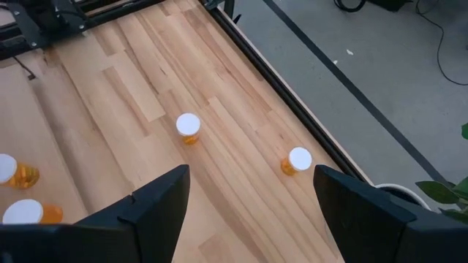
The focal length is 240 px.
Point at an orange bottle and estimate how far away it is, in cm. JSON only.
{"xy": [28, 212], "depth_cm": 33.0}
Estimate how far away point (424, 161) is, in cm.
153.0
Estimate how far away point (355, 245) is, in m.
0.078
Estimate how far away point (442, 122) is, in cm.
166.7
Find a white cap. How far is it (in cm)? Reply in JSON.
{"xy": [187, 123], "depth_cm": 45.4}
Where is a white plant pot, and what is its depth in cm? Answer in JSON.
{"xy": [395, 187], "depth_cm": 37.9}
